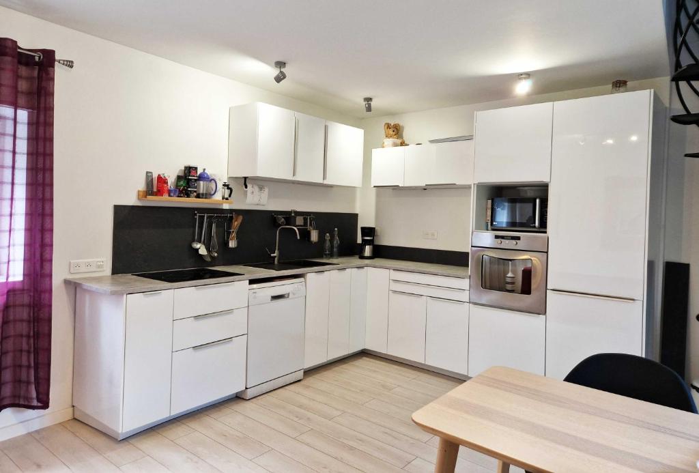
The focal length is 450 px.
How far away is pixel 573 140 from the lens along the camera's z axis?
10.7ft

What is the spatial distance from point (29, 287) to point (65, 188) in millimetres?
643

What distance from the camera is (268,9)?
8.27 feet

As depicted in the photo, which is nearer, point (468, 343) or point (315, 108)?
point (468, 343)

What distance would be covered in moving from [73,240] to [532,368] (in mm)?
3382

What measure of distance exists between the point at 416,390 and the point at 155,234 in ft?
7.80

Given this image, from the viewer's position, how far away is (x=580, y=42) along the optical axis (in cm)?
280

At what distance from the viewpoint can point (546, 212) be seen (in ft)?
11.3

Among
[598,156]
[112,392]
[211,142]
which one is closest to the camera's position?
[112,392]

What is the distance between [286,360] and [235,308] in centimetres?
70

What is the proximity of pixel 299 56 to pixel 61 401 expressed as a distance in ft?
9.24

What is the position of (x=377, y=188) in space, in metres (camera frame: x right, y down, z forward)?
(0.32, -0.55, 5.14)

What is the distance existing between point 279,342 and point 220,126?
185cm

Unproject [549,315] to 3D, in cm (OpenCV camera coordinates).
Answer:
(149, 59, 337)

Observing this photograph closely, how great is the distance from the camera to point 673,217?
132 inches

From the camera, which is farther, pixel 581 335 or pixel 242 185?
pixel 242 185

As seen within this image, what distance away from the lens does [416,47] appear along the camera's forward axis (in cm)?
299

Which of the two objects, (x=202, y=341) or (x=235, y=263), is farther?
(x=235, y=263)

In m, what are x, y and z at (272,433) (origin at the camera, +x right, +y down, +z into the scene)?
(-0.48, 1.24, 2.85)

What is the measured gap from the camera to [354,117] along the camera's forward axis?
16.9ft

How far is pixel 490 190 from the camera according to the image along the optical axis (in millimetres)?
3926

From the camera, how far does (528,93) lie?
12.9 ft

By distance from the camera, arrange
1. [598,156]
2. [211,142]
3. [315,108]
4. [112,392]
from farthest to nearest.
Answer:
[315,108] > [211,142] > [598,156] > [112,392]
